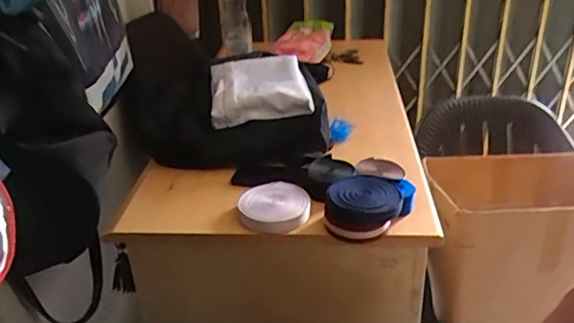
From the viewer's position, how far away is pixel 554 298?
3.781 ft

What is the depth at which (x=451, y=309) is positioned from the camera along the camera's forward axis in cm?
116.3

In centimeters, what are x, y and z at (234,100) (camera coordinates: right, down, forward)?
(-11.1, -13.0, 112.7)

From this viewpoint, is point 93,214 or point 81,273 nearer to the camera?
point 93,214

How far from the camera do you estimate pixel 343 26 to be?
80.12 inches

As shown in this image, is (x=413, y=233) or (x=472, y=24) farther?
(x=472, y=24)

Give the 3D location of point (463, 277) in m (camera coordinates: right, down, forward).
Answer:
(0.387, 0.253, 1.163)

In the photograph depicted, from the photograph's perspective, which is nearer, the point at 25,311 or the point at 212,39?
the point at 25,311

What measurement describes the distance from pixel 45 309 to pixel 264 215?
50.8 cm

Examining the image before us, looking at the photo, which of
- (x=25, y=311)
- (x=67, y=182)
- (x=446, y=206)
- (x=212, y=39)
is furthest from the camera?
(x=212, y=39)

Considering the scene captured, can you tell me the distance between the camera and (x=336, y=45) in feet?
5.898

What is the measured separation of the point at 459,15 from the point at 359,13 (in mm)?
435

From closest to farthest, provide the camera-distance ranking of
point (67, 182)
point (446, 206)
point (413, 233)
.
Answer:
point (67, 182)
point (413, 233)
point (446, 206)

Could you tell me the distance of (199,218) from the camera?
1018 mm

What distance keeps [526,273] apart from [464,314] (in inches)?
6.53

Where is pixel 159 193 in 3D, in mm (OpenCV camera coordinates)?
(-250, 62, 1040)

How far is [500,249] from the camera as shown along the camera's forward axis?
1.176 m

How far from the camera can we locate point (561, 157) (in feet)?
4.776

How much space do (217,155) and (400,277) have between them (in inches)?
17.17

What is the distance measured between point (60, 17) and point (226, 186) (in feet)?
1.440

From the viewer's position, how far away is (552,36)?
2.109 m

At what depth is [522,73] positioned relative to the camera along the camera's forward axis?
2183 millimetres

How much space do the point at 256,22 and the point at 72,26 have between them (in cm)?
102.3
